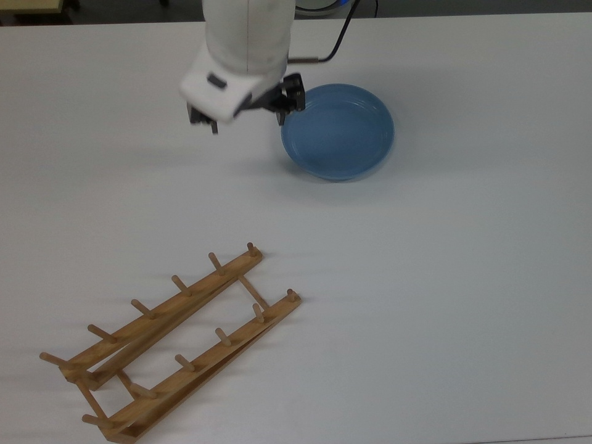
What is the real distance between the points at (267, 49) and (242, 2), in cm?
7.6
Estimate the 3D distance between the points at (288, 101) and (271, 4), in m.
0.28
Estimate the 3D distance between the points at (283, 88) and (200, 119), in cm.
11.6
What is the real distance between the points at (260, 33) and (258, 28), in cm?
0.9
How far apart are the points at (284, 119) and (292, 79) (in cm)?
9.4
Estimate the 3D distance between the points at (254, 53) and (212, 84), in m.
0.07
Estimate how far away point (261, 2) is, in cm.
47.3
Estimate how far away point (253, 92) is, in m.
0.59
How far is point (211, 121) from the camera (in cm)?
72.9
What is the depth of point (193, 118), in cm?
70.9
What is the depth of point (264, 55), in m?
0.55
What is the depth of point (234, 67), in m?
0.57
